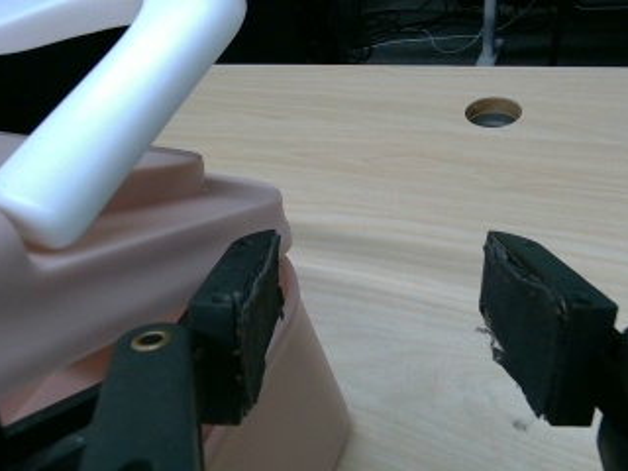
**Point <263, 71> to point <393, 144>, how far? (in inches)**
approximately 9.7 in

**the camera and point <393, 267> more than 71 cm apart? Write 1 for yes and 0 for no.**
0

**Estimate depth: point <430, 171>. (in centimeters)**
approximately 34.5 cm

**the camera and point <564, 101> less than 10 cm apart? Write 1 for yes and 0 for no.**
0

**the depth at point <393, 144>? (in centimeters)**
approximately 38.1 cm

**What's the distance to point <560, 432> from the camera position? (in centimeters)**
approximately 19.8 cm

